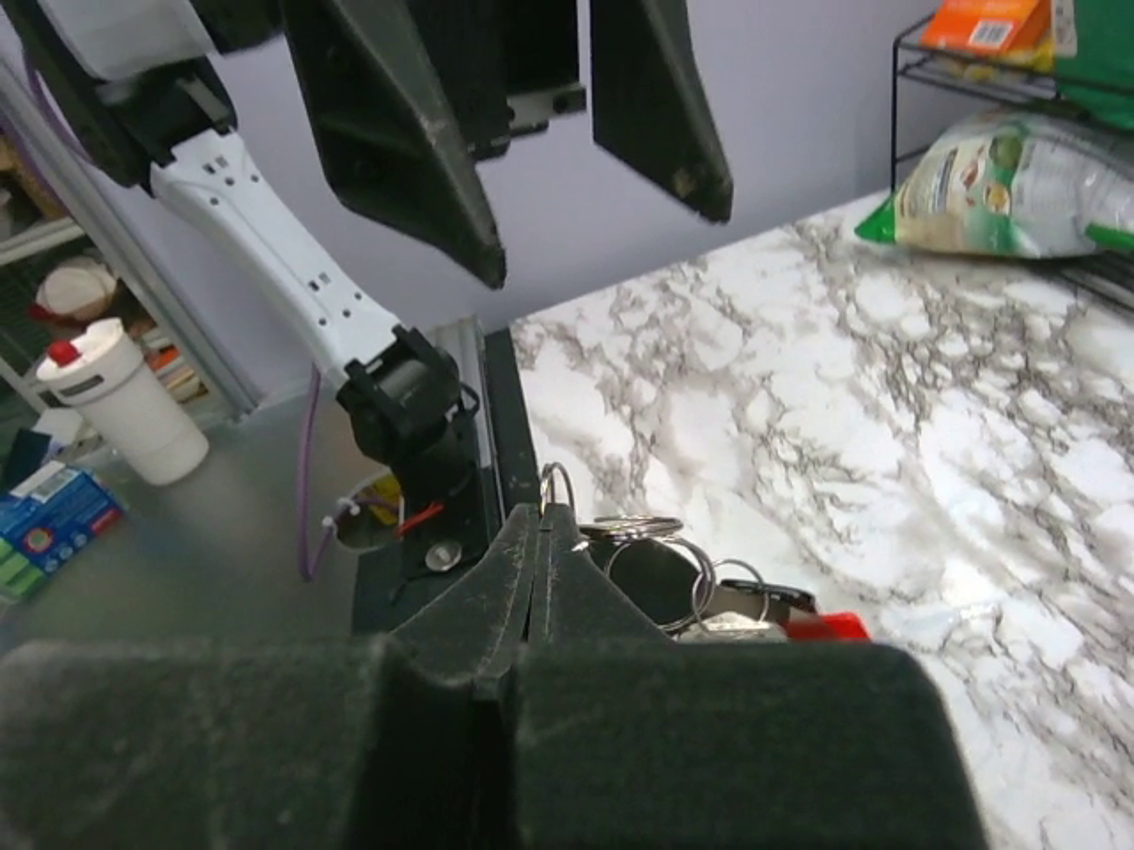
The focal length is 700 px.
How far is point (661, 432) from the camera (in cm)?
59.3
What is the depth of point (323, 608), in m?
0.551
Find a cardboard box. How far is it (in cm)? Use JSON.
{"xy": [61, 509], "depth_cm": 68.6}
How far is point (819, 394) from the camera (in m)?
0.573
